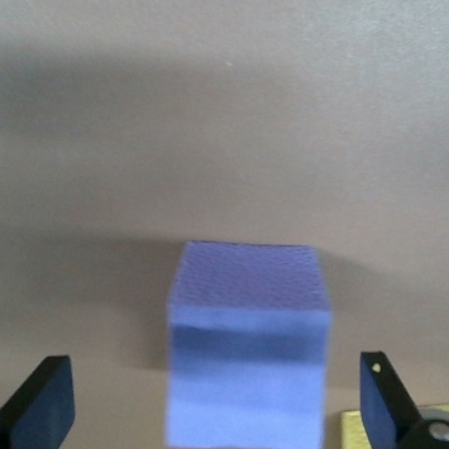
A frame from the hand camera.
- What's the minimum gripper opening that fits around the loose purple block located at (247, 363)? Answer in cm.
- That'd be about 5.8 cm.
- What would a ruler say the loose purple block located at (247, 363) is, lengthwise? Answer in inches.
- My estimate is 3.2 in.
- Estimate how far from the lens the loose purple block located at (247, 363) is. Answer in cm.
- Approximately 17.9 cm.
